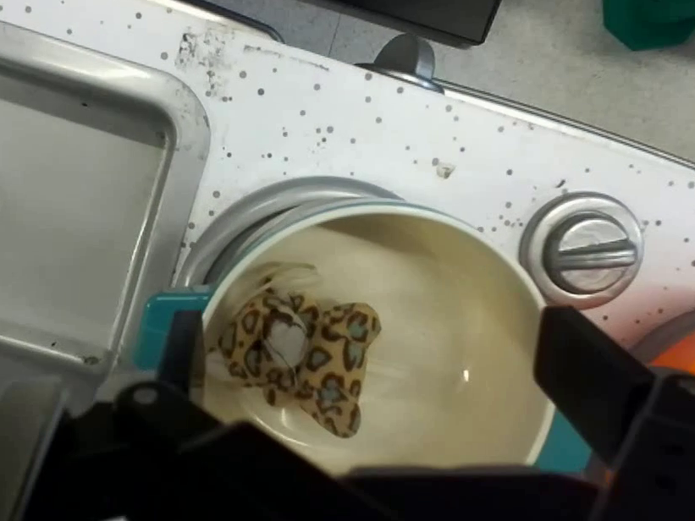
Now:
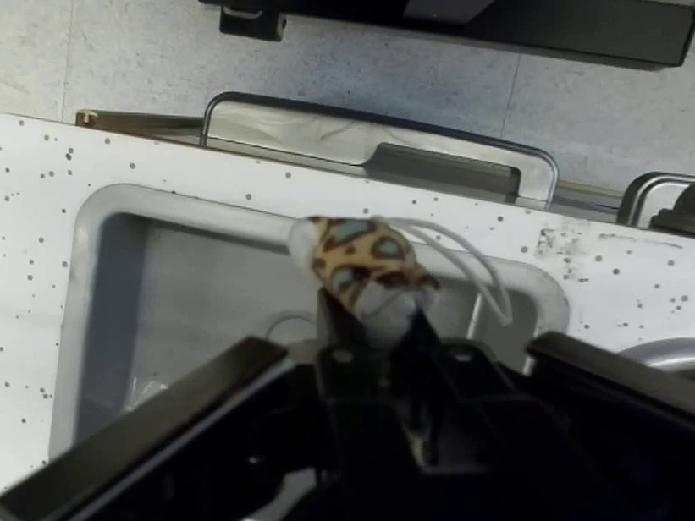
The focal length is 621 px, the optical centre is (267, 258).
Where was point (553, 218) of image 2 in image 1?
[196, 22]
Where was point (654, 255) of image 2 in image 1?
[301, 75]
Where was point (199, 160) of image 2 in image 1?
out of view
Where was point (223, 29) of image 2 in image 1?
out of view
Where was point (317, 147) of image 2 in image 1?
out of view
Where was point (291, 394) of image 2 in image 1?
on the gripper
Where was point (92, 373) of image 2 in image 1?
out of view
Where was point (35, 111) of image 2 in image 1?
out of view
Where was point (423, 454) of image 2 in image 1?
on the gripper
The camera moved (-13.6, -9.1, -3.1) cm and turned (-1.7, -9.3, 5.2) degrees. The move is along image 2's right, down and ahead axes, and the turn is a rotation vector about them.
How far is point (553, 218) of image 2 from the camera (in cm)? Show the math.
In image 1: (196, 22)
Lens distortion: small
Corrected for the turn = (196, 22) rotated by (1.7, 9.3, -5.2) degrees = (275, 6)
Parallax in x = 275 − 553 = -278 px
Pixels from centre = 275 − 267 = 8 px
Depth = (focal length × move right − pixels from centre × move ahead) ÷ parallax = (621 × (-13.6) − 8 × (-3.1)) ÷ (-278) = (-8445.6 − (-24.8)) ÷ (-278) = -8420.8 ÷ (-278) = 30.3 cm
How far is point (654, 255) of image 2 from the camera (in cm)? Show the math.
In image 1: (301, 75)
Lens distortion: small
Corrected for the turn = (301, 75) rotated by (1.7, 9.3, -5.2) degrees = (386, 44)
Parallax in x = 386 − 654 = -268 px
Pixels from centre = 386 − 267 = 119 px
Depth = (focal length × move right − pixels from centre × move ahead) ÷ parallax = (621 × (-13.6) − 119 × (-3.1)) ÷ (-268) = (-8445.6 − (-368.9)) ÷ (-268) = -8076.7 ÷ (-268) = 30.1 cm
